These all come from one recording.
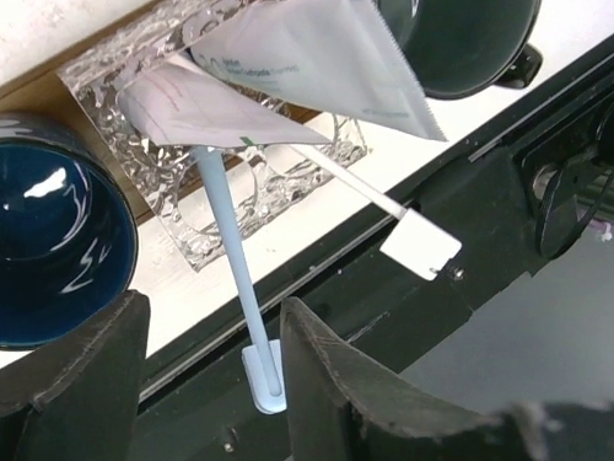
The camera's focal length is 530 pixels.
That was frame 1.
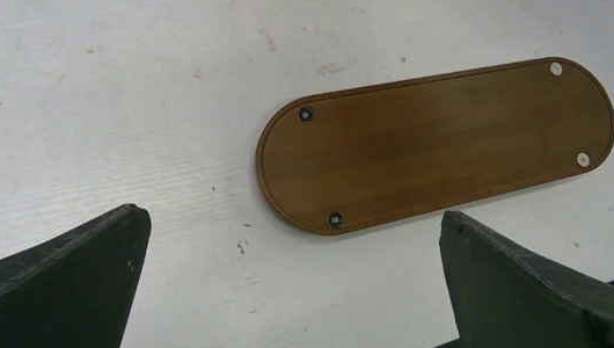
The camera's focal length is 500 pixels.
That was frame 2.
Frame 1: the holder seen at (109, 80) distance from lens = 19 cm
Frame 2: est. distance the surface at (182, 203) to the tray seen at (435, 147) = 19 cm
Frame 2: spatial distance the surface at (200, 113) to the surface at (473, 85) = 21 cm
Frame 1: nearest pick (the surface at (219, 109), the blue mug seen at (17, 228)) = The surface at (219, 109)
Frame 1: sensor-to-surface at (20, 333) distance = 21 cm
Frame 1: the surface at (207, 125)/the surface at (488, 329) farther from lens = The surface at (488, 329)
